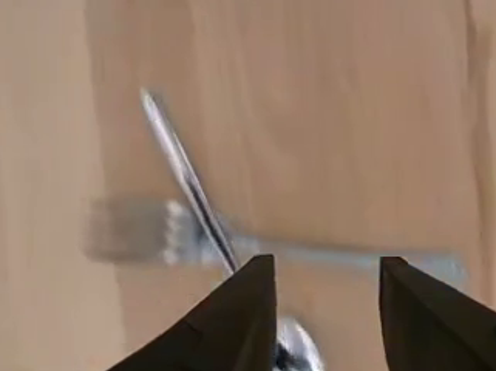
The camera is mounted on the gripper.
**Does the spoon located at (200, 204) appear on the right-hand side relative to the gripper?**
no

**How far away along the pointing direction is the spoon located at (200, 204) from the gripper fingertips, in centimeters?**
12

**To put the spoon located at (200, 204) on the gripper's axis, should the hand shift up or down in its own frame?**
down

